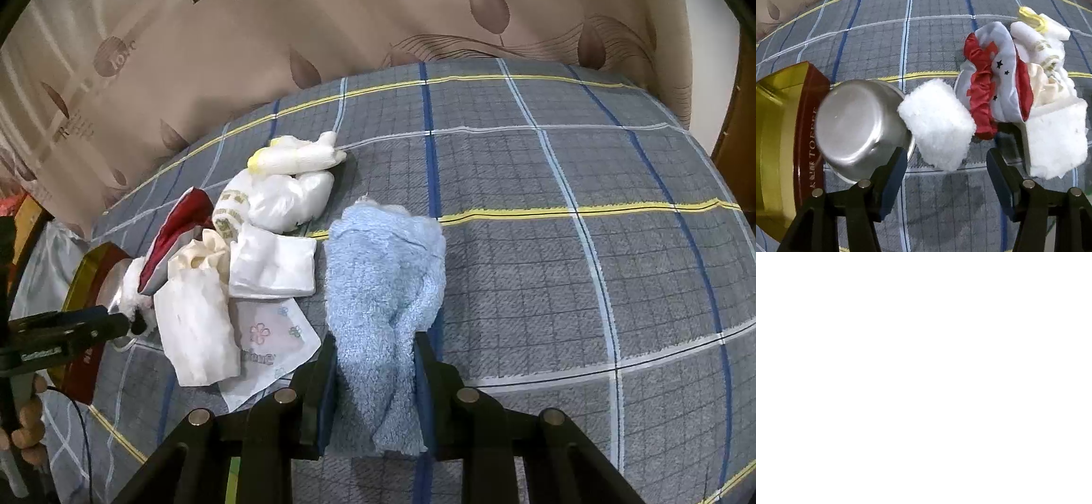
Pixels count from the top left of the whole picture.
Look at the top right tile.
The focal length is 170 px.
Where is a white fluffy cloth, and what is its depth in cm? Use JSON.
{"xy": [938, 127], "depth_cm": 13.1}
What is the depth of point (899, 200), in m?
0.150
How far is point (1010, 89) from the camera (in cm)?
12.6
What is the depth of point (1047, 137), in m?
0.128
